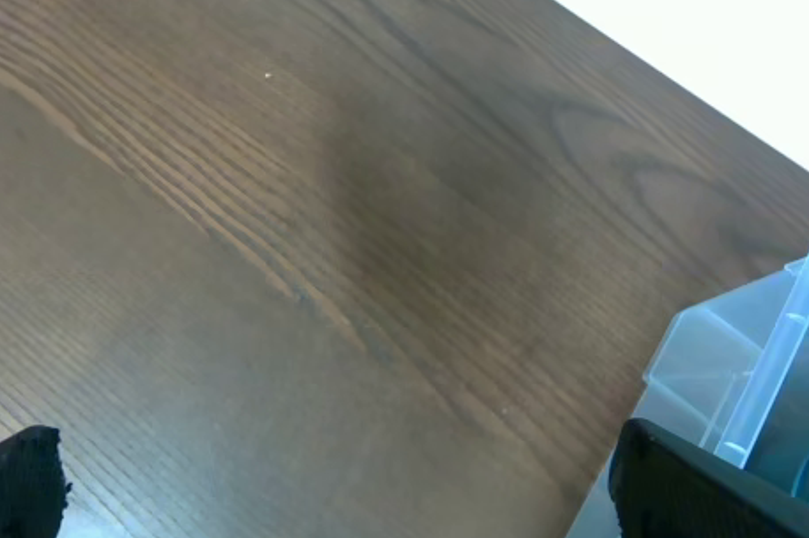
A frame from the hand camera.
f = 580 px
the container at column 769, row 370 horizontal side vs hand: right
approach-axis distance from the gripper tips to the container at column 769, row 370 (inches): 6.4
